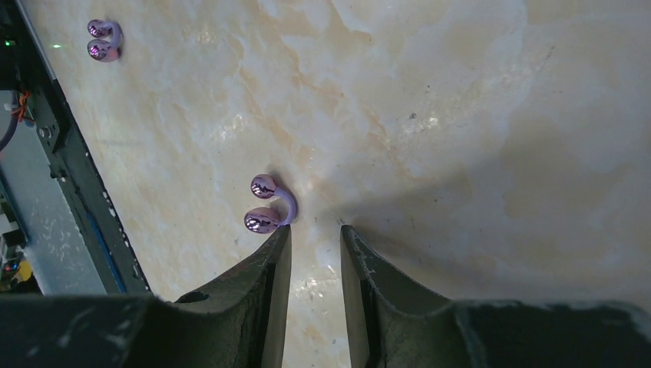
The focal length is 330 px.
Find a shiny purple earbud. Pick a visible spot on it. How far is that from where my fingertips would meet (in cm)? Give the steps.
Where the fingertips would meet: at (316, 232), depth: about 14.9 cm
Shiny purple earbud: at (102, 49), depth: about 22.6 cm
Ahead = object depth - fingertip depth = 22.6 - 14.9 = 7.7 cm
Right of the fingertips: about -15.0 cm
Down from the fingertips: about -11.5 cm
Total distance = sqrt(ahead^2 + right^2 + down^2) = sqrt(7.7^2 + (-15.0)^2 + (-11.5)^2) = 20.4 cm
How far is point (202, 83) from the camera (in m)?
0.187
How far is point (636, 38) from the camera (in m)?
0.080
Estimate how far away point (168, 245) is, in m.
0.273
